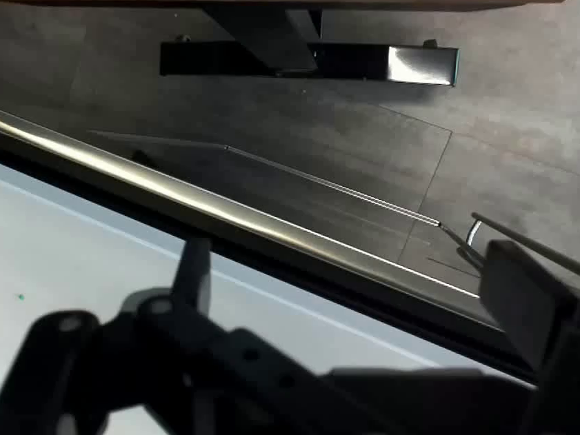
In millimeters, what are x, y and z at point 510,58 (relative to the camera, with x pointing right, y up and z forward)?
(473, 343, 1131)

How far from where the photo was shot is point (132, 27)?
1.242 m

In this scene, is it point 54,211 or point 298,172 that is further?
point 298,172

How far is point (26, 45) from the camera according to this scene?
1.293 meters

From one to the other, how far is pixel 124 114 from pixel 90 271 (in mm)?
995

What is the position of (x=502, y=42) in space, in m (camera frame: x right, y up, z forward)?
(0.455, 0.379, 1.130)

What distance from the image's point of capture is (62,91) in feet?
4.237

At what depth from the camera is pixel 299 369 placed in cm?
8.9

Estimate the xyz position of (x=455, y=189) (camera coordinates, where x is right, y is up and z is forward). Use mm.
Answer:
(372, 64, 1181)

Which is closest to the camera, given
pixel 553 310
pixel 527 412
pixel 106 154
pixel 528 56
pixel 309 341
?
pixel 527 412

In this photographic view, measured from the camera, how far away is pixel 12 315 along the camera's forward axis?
1.249 feet

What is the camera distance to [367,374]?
10.0 centimetres

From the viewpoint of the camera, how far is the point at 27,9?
1281 mm

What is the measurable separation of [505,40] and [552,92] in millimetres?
150

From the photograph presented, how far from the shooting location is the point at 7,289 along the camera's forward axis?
1.242 feet

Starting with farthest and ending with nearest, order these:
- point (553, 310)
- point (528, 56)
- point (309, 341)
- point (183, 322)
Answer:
point (528, 56), point (309, 341), point (553, 310), point (183, 322)

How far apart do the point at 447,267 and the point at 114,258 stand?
979 millimetres

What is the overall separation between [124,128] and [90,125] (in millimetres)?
99

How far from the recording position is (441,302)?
0.378m

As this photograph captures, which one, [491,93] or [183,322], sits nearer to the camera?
[183,322]

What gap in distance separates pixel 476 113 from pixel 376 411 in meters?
1.173

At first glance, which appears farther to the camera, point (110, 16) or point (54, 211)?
point (110, 16)

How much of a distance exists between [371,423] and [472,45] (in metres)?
1.202
